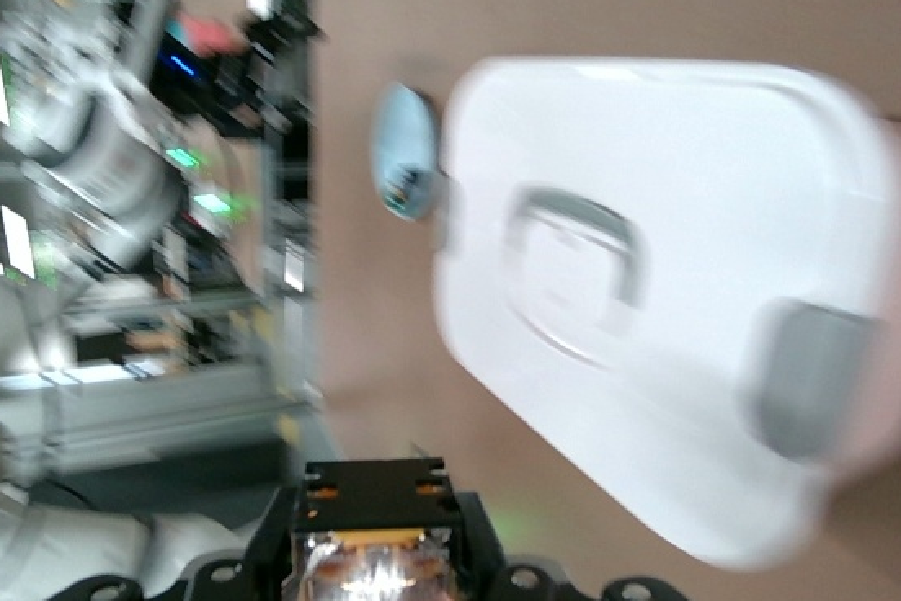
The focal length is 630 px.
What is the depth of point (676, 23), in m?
0.477
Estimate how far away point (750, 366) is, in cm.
26.6
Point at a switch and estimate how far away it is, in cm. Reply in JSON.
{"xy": [372, 580], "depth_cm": 12.3}
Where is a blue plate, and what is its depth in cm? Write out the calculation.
Location: (403, 147)
Endpoints: (407, 87), (407, 219)
Size in the image = 219 − 87 = 132 px
Real size ≈ 18.6 cm
Depth = focal length × real size / size in the image = 630 × 18.6 / 132 = 88.8 cm
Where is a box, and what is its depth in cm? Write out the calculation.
Location: (668, 343)
Endpoints: (681, 549), (697, 61)
Size in the image = √((697 − 681)² + (549 − 61)²) = 488 px
Real size ≈ 23.1 cm
Depth = focal length × real size / size in the image = 630 × 23.1 / 488 = 29.8 cm
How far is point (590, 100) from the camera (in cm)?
33.7
